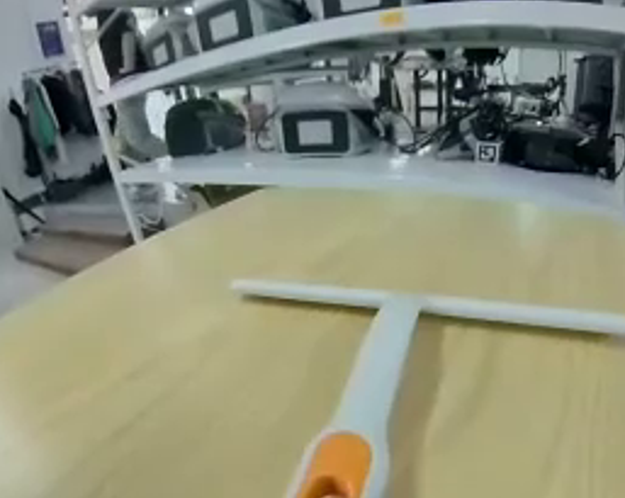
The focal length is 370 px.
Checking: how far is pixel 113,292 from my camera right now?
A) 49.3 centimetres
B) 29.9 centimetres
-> B
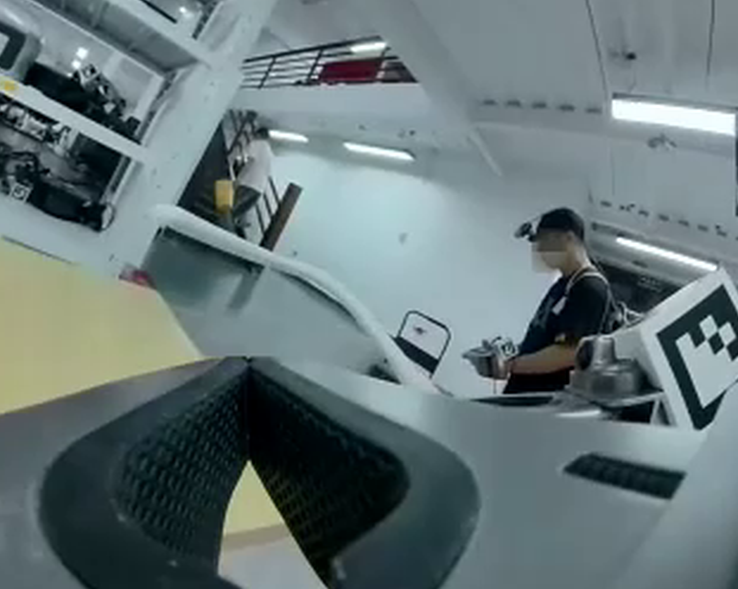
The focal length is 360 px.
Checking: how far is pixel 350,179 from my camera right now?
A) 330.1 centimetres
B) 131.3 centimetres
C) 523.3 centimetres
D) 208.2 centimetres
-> C
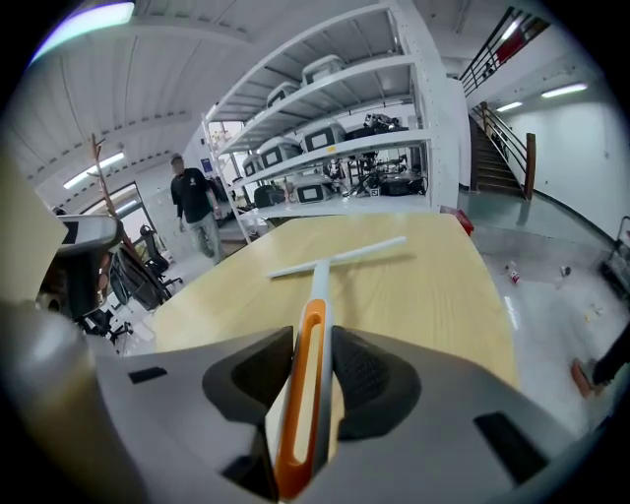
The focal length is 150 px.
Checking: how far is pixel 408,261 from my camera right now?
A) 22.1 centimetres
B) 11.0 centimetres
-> A
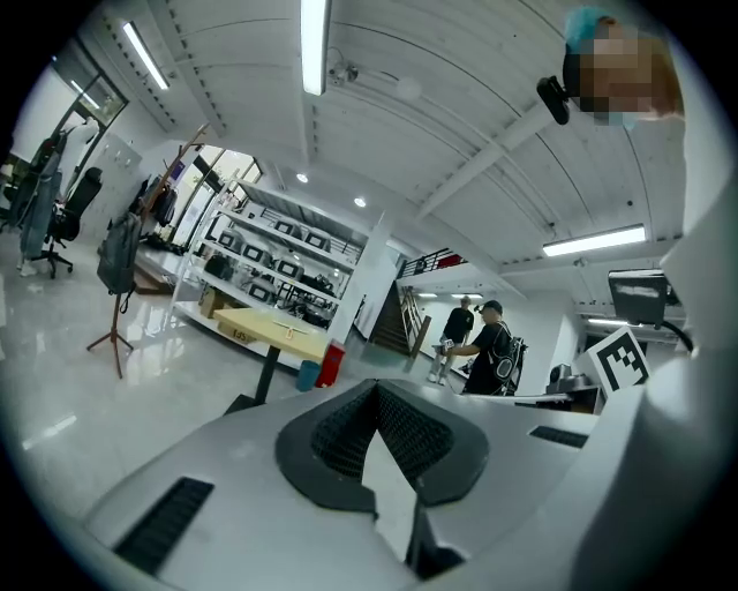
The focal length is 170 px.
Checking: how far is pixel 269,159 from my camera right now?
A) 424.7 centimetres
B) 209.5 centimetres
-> B
